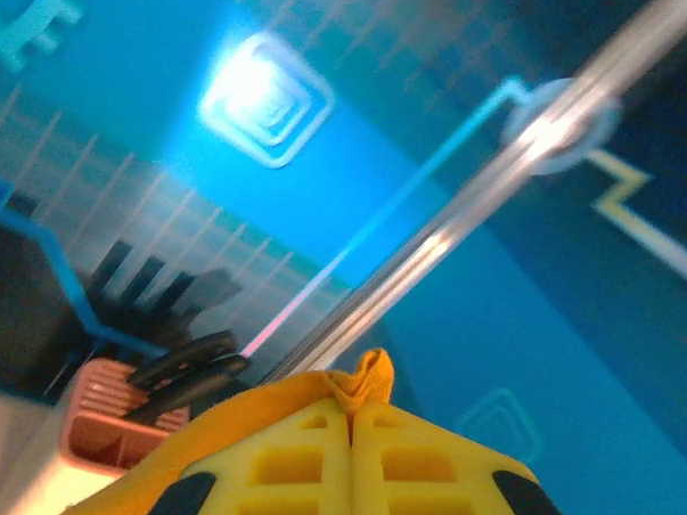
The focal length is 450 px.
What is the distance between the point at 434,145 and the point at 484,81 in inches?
3.55

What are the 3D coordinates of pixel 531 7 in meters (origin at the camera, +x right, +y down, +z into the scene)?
(0.202, -0.269, 0.474)

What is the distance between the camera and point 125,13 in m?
0.406

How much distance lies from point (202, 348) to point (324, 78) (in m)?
0.320

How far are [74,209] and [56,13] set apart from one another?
7.89 inches

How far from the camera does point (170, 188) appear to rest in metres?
0.511

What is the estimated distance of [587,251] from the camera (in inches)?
17.72

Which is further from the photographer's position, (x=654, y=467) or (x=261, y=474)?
(x=654, y=467)

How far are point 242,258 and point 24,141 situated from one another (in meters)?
0.263

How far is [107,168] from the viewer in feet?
1.583

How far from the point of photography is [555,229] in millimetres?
490

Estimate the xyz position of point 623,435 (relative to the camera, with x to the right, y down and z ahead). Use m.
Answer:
(0.225, 0.143, 0.355)

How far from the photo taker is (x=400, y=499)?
2.27 inches

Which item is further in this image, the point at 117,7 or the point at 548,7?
the point at 548,7

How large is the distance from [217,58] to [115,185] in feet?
0.595

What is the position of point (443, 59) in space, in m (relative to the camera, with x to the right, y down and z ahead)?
(0.110, -0.218, 0.488)

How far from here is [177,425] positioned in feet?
1.694

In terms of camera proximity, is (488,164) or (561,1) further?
(488,164)

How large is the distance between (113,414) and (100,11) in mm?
397

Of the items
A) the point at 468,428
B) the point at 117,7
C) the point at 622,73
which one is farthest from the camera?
the point at 622,73

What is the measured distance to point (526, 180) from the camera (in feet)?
1.810

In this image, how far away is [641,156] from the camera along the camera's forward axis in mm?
452

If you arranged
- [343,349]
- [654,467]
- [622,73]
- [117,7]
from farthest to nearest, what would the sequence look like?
[343,349]
[622,73]
[117,7]
[654,467]
